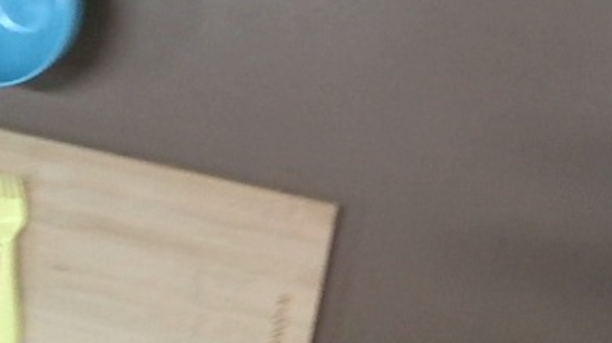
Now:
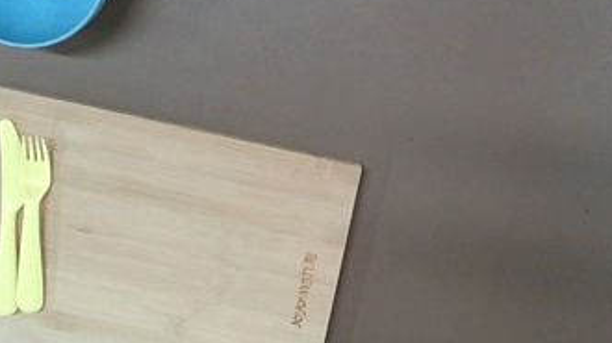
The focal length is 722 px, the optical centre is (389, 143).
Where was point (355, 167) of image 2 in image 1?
[329, 207]
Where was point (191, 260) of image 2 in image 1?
[164, 300]
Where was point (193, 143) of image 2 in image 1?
[165, 181]
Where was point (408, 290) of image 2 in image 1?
[388, 333]
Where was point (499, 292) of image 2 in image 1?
[483, 337]
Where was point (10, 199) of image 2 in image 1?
out of view
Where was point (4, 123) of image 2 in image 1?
out of view
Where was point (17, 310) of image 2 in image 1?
out of view
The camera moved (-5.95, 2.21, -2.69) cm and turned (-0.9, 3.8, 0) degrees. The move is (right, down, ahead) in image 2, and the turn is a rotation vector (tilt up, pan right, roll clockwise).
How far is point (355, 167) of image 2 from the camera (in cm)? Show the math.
In image 1: (329, 207)
Lens distortion: small
With the camera's turn undone = (329, 207) rotated by (0.9, -3.8, 0) degrees = (281, 196)
Shift in x = 281 - 355 = -74 px
Pixels from centre = 281 - 389 = -108 px
Depth = (focal length · move right - pixels from centre · move ahead) / shift = (722 · (-5.95) - (-108) · (-2.69)) / (-74) = (-4295.9 - 290.52) / (-74) = -4586.42 / (-74) = 62.0 cm
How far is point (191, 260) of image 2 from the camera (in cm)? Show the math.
In image 1: (164, 300)
Lens distortion: small
With the camera's turn undone = (164, 300) rotated by (0.9, -3.8, 0) degrees = (111, 292)
Shift in x = 111 - 191 = -80 px
Pixels from centre = 111 - 389 = -278 px
Depth = (focal length · move right - pixels from centre · move ahead) / shift = (722 · (-5.95) - (-278) · (-2.69)) / (-80) = (-4295.9 - 747.82) / (-80) = -5043.72 / (-80) = 63.0 cm
